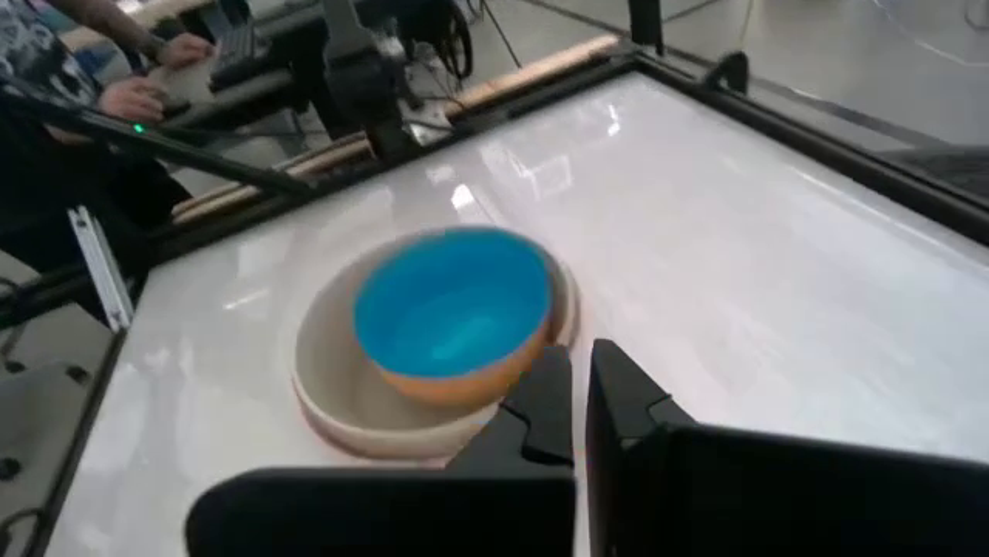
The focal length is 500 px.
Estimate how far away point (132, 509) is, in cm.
41.0
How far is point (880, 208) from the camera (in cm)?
44.0
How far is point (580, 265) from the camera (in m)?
0.493
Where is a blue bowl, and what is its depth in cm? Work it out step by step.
Location: (455, 300)
Opposite edges: (356, 316), (547, 316)
Size in the image = 547 - 356 = 191 px
Actual size ≈ 13.0 cm
Distance from the camera = focal length × actual size / size in the image = 500 × 13.0 / 191 = 34.0 cm
